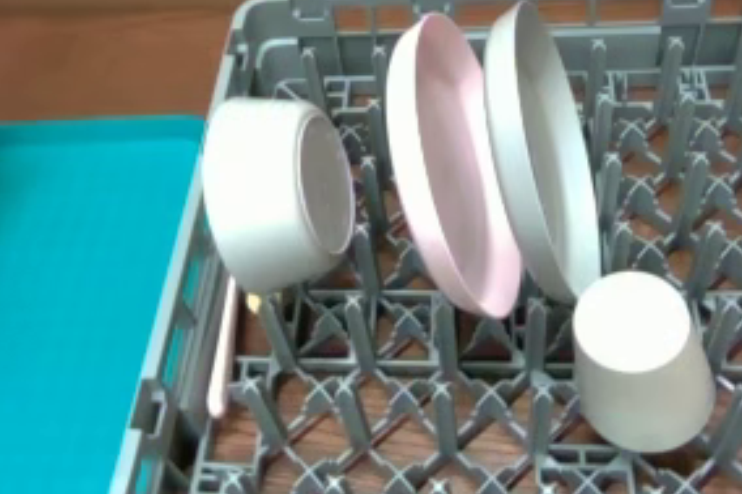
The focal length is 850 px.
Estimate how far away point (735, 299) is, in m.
0.54
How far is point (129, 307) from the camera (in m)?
0.61
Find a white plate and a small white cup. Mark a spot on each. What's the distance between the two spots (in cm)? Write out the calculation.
White plate: at (518, 98), depth ≈ 43.3 cm
Small white cup: at (275, 160), depth ≈ 45.1 cm
Offset across the image ≈ 12.9 cm
Depth offset = 45.1 - 43.3 = 1.8 cm
Straight-line distance = sqrt(offset across the image^2 + depth offset^2) = sqrt(12.9^2 + 1.8^2) = 13.0 cm
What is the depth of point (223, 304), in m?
0.54
